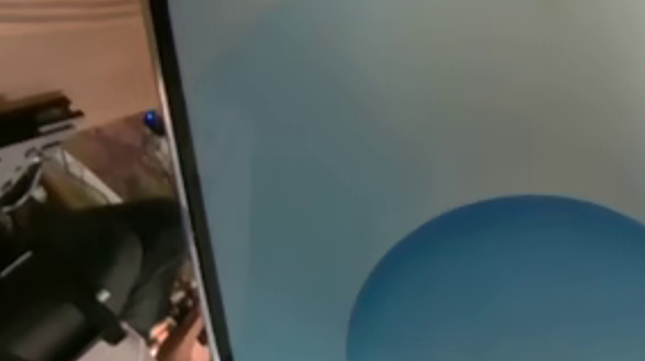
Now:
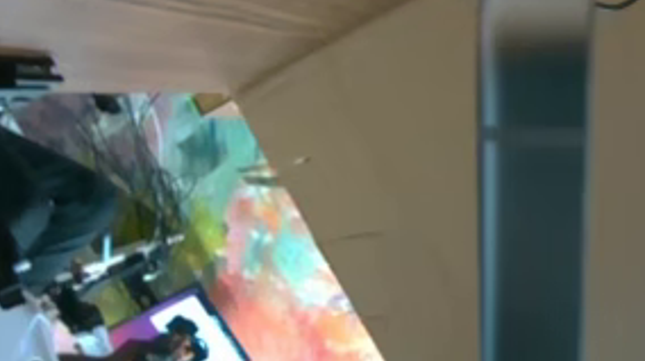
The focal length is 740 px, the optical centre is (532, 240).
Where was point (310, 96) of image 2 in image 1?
hidden
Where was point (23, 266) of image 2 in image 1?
[104, 298]
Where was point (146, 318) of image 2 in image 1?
hidden
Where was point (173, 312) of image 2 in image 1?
hidden
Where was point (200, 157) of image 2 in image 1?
hidden
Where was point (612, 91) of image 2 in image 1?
out of view
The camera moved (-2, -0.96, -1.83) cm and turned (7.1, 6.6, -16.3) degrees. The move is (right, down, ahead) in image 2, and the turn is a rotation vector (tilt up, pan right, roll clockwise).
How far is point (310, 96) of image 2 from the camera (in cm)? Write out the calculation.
Match in image 1: hidden, so can't triangulate
Depth by eye ≈ 92.1 cm
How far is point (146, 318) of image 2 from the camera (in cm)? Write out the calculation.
Match in image 1: hidden, so can't triangulate
Depth by eye ≈ 227.4 cm
